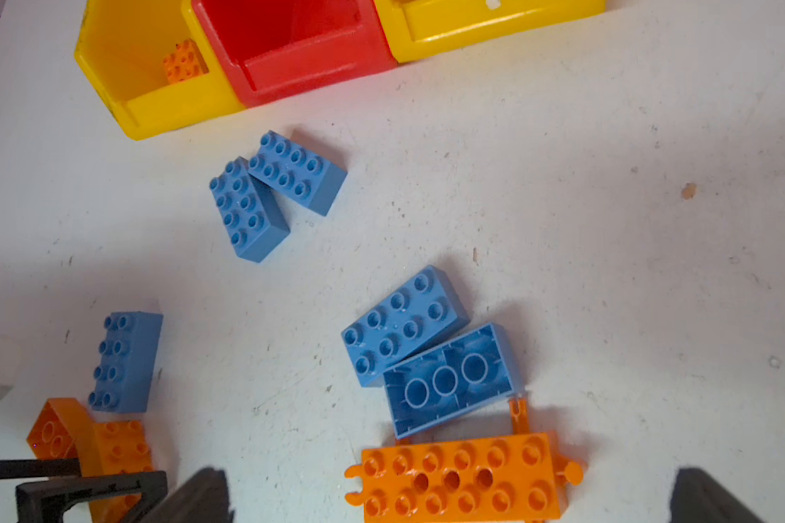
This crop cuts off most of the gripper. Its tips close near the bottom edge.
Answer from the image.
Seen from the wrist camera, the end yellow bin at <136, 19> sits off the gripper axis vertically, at 54 mm up.
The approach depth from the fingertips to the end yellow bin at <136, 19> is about 353 mm.
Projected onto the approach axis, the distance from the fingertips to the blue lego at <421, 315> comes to 140 mm.
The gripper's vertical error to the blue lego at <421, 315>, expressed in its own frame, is 63 mm down.
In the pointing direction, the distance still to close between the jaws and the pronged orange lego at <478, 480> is 83 mm.
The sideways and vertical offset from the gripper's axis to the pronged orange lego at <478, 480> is 11 mm right and 106 mm down.
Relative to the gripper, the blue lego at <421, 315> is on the left.
